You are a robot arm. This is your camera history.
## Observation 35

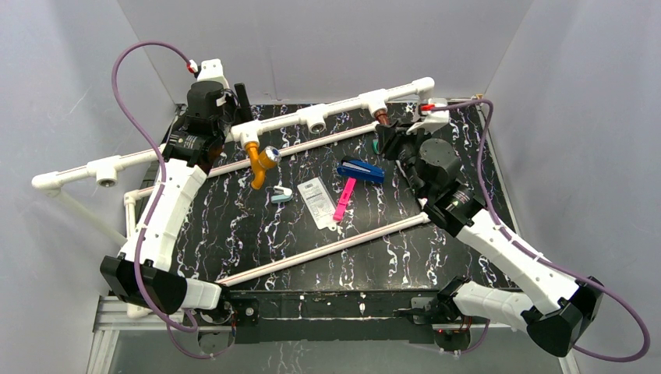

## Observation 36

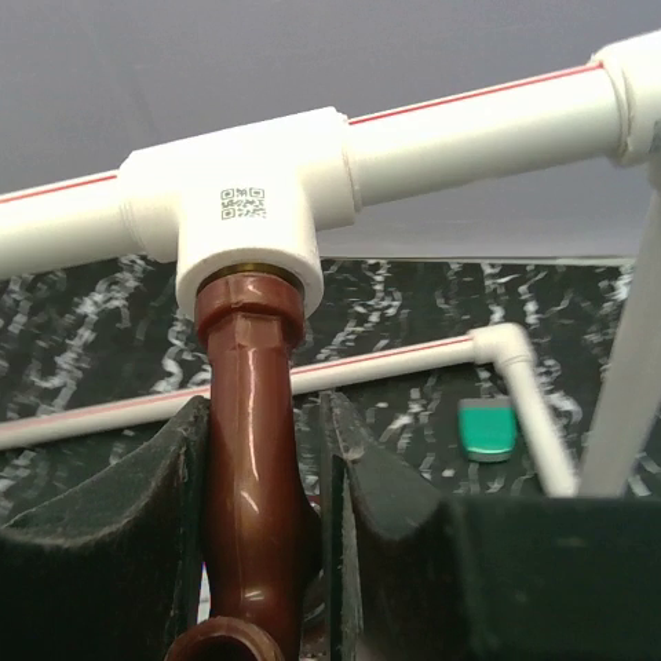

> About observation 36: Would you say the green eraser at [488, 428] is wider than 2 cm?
yes
